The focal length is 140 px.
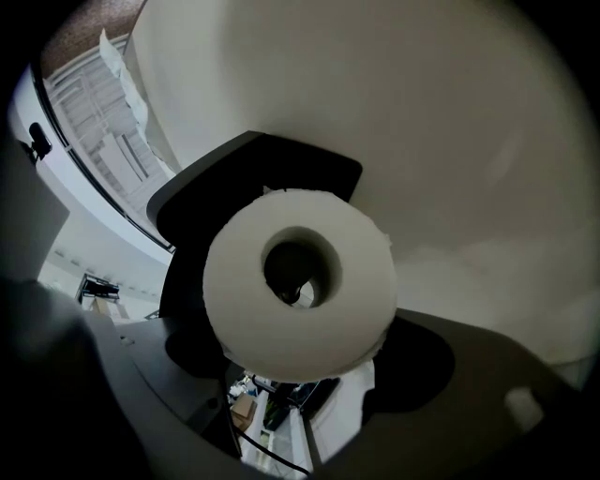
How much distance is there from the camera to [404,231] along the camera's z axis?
0.102 metres

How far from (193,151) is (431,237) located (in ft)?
1.163

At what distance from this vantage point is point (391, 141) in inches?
2.56

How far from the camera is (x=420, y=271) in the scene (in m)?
0.115

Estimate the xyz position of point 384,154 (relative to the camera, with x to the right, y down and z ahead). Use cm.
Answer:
(5.3, -5.1, 7.3)

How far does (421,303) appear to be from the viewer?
14.8 centimetres

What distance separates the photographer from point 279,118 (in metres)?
0.086

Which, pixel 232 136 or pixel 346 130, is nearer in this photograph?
pixel 346 130

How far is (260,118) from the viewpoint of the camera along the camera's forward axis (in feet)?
0.303

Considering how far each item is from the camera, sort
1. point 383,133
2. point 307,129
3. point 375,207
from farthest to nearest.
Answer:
point 375,207, point 307,129, point 383,133

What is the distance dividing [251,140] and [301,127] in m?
0.039

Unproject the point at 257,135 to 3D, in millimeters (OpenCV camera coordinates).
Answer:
(-35, -82, 98)

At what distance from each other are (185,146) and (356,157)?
312mm

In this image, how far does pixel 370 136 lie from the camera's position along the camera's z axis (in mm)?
69

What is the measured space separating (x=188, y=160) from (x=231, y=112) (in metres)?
0.236

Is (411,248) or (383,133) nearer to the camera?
(383,133)

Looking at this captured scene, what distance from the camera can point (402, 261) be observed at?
12.3cm
